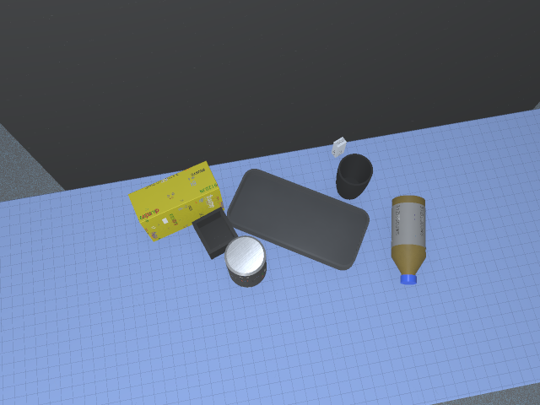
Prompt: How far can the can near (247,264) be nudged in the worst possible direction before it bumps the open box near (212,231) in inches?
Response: 0.6 inches

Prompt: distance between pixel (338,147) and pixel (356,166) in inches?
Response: 2.1 inches

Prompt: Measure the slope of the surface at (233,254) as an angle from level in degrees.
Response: 0 deg

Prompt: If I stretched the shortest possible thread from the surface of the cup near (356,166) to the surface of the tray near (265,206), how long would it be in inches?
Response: 0.5 inches

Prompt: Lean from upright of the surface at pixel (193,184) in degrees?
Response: 90 deg

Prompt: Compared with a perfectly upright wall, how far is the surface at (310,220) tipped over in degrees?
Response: 90 deg

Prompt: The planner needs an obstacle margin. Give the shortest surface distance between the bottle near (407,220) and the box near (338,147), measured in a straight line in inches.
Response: 5.7 inches

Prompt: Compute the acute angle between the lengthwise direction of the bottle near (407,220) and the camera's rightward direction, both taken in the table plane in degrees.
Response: 85 deg

